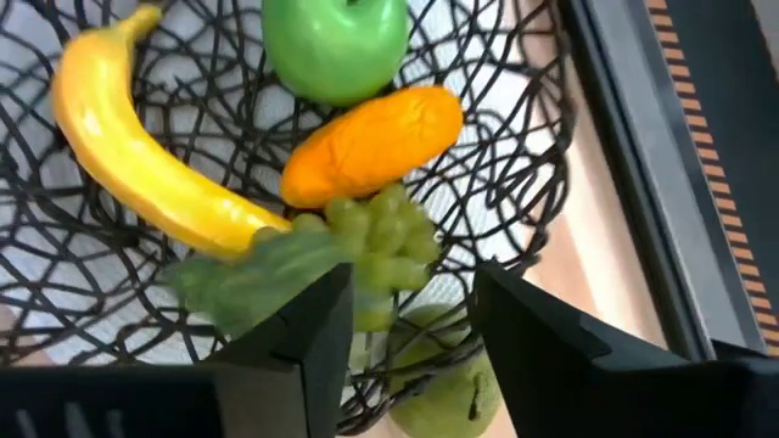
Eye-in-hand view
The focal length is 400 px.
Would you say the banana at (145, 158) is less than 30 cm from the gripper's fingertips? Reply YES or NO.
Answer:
YES
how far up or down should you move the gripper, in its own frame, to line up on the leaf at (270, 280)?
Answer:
down 2.7 cm
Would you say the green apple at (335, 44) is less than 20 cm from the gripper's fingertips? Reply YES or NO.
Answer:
YES
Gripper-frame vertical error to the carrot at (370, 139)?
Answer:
up 2.1 cm
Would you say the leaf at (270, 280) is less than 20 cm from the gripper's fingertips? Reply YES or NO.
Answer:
YES
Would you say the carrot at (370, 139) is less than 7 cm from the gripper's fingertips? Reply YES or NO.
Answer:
NO
